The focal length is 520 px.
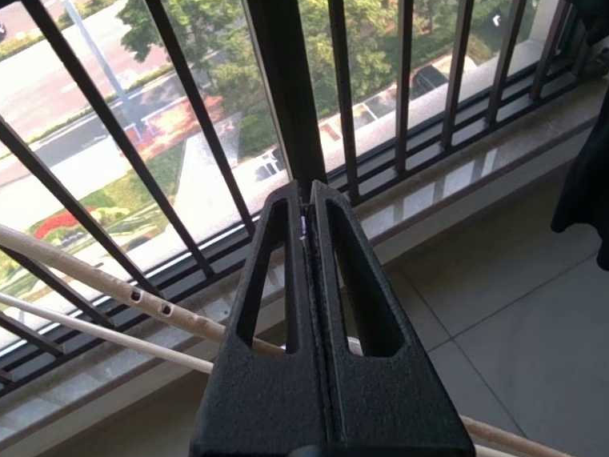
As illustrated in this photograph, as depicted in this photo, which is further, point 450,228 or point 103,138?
point 450,228

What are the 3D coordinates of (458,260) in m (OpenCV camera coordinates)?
(0.405, 0.084, 1.440)

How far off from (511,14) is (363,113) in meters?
0.337

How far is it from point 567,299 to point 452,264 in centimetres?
28.5

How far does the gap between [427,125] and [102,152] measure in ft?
2.505

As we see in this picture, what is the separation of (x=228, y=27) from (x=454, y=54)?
19.52 inches

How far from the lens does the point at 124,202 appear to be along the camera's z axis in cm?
89.8

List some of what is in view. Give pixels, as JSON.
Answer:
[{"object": "cream hanger", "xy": [10, 241]}]

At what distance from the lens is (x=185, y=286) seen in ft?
3.791

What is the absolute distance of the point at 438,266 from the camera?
4.716 ft

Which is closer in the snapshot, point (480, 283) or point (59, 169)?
point (59, 169)

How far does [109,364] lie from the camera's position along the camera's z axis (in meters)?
1.151

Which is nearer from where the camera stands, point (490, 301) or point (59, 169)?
point (59, 169)

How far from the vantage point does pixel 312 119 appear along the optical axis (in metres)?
0.980

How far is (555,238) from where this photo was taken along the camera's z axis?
1.445 meters

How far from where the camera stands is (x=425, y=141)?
125.5cm

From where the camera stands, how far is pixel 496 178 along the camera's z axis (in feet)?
4.262

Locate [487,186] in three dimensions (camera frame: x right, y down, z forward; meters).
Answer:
(0.457, -0.108, 1.369)
